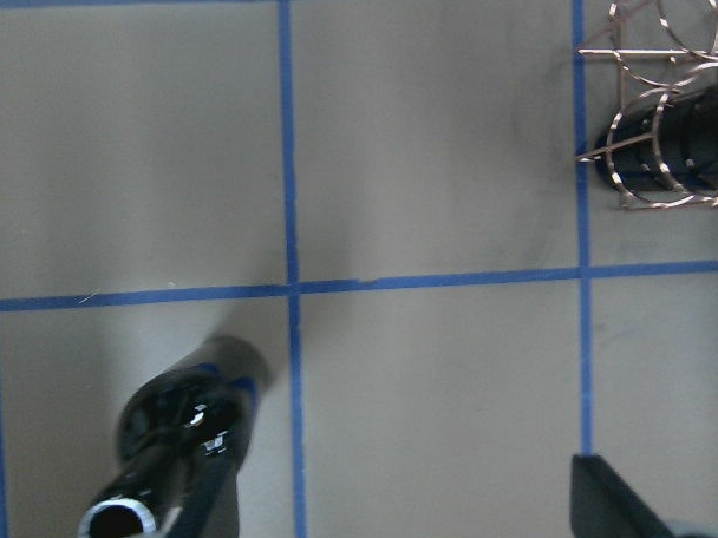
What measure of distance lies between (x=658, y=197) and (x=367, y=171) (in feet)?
0.816

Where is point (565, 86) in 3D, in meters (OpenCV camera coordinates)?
(0.172, -0.152, 0.452)

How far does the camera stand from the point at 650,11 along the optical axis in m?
0.453

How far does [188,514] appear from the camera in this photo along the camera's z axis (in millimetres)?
117

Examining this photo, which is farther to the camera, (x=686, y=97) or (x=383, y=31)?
(x=383, y=31)

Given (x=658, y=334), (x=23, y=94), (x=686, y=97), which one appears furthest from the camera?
(x=658, y=334)

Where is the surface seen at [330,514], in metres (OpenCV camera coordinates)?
(-0.024, 0.206, 0.457)

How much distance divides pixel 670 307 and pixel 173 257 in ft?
1.377

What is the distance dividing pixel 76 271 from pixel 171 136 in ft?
0.437

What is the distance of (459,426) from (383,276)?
0.467 feet

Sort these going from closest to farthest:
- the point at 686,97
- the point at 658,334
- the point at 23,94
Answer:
the point at 686,97, the point at 23,94, the point at 658,334

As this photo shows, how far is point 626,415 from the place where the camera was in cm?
46.7

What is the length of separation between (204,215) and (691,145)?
1.135 feet

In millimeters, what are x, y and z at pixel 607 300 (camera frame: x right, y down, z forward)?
(211, 27, 462)

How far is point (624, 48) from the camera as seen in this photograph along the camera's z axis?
0.452 meters

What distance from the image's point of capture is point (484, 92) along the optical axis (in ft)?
1.473

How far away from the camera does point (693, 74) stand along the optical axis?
458mm

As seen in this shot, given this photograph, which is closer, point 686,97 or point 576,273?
point 686,97

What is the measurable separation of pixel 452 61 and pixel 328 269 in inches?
7.84

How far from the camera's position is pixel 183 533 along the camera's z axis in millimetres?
111

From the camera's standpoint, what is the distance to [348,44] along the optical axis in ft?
1.450

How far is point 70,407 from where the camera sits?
1.454 feet
